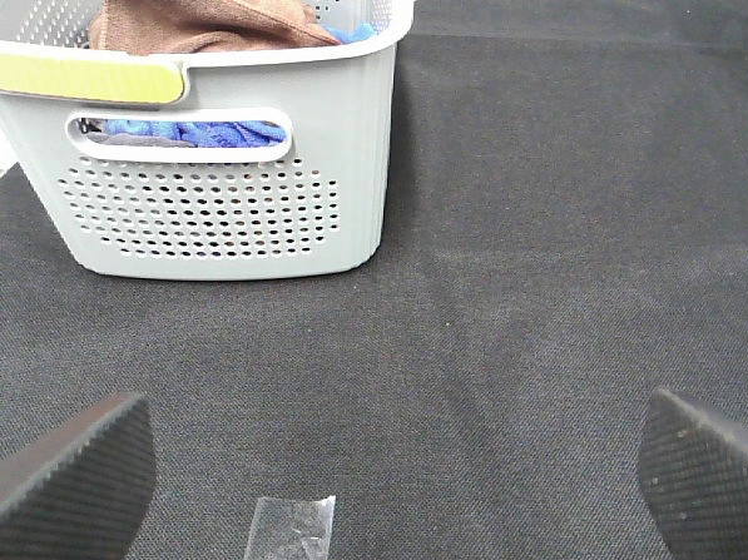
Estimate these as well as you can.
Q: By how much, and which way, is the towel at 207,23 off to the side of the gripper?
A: The left/right gap between the gripper fingers and the towel at 207,23 measures 5.4 inches to the left.
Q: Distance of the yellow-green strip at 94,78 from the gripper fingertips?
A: The straight-line distance between the gripper tips and the yellow-green strip at 94,78 is 9.5 inches.
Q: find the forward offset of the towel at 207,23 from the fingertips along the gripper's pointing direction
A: For the fingertips to be even with the towel at 207,23, the arm must advance 15.8 inches.
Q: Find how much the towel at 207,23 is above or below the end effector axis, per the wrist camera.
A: Seen from the wrist camera, the towel at 207,23 sits off the gripper axis vertically, at 3.2 inches up.
